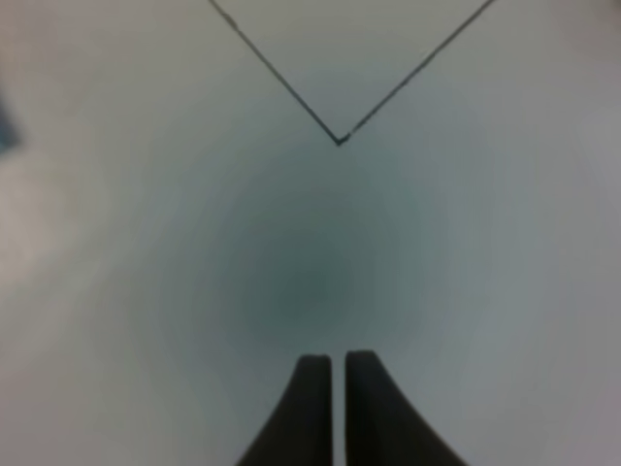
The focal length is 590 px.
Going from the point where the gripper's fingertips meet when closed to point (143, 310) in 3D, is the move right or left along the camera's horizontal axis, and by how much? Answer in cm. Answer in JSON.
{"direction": "left", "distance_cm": 9.6}

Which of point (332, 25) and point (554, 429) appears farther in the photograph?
point (554, 429)

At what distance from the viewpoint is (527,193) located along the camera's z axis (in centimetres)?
40.3

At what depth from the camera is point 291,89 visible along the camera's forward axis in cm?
34.6

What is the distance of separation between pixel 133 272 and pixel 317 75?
0.15 meters

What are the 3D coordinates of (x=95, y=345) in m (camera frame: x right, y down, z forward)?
(-0.117, 0.060, 0.321)

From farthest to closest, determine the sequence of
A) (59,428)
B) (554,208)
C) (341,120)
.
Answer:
(554,208), (341,120), (59,428)

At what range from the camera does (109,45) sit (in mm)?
319

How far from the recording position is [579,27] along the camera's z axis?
409 millimetres

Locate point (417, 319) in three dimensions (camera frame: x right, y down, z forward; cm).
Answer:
(6.8, 5.5, 38.3)

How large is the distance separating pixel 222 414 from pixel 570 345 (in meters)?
0.25

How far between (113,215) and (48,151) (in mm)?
46

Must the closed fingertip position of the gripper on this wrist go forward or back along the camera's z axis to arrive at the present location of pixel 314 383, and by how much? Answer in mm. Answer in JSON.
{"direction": "back", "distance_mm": 19}

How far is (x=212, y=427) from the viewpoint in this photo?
34.4 centimetres

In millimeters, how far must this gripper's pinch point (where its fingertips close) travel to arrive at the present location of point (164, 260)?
226

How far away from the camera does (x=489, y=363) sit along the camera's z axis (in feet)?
1.32

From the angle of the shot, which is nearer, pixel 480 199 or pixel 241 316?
pixel 241 316

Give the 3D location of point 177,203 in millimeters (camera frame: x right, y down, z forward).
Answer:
(-75, -17, 330)

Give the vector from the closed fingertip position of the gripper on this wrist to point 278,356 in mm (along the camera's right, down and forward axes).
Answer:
(-23, 43, 234)

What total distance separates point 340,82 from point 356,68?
14 mm

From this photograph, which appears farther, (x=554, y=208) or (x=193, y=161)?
(x=554, y=208)

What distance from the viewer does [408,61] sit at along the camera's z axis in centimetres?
36.8

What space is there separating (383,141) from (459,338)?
5.51 inches

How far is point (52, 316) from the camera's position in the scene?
0.31 meters

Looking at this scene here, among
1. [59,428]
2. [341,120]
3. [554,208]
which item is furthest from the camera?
[554,208]

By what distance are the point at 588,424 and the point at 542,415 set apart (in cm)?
4.2

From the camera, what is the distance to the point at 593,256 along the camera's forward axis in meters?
0.42
